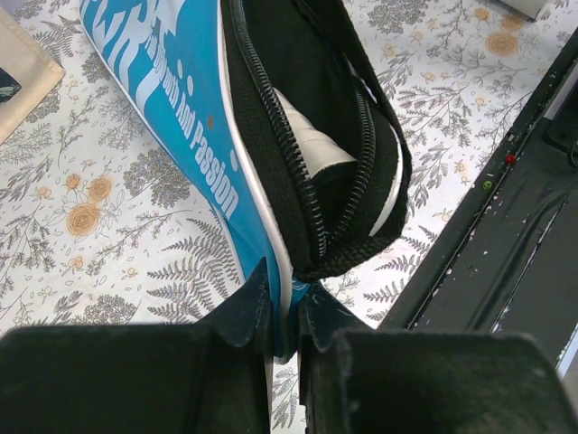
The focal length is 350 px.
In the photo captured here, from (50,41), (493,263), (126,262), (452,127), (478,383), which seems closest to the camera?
(478,383)

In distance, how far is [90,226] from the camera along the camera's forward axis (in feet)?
1.325

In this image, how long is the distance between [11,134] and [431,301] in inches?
21.81

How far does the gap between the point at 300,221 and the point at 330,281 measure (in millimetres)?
268

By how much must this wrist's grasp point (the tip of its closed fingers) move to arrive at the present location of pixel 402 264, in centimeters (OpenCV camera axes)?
(11.7, 2.6, 21.1)

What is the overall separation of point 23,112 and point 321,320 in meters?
0.551

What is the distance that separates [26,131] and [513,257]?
60.3 cm

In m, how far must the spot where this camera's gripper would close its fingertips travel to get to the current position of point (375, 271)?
0.232

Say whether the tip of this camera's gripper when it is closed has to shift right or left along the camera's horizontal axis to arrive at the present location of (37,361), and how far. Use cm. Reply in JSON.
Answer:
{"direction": "left", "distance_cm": 2.1}

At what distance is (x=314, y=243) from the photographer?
10.1cm

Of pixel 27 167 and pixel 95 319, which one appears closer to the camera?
pixel 95 319

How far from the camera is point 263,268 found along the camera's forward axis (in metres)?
0.129

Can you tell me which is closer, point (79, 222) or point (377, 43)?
point (79, 222)

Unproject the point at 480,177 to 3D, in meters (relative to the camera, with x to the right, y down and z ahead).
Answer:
(0.210, -0.047, 0.388)

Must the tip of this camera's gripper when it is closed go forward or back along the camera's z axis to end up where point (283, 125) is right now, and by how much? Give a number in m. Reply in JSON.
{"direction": "back", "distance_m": 0.035}

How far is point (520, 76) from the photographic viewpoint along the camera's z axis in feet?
1.404

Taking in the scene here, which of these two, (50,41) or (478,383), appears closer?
(478,383)

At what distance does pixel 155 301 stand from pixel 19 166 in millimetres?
263

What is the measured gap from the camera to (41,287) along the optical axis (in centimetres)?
38.3

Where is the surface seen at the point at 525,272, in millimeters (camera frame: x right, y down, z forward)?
(234, 52, 347)

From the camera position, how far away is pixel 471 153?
398 millimetres

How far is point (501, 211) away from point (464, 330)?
0.134 m

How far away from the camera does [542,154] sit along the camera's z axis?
0.388 meters

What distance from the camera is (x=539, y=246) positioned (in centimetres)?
35.5

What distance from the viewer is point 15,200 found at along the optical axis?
424 millimetres

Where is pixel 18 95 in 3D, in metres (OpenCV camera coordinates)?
(-0.354, -0.163, 0.454)

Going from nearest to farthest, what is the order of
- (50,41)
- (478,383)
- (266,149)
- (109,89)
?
(478,383) → (266,149) → (109,89) → (50,41)
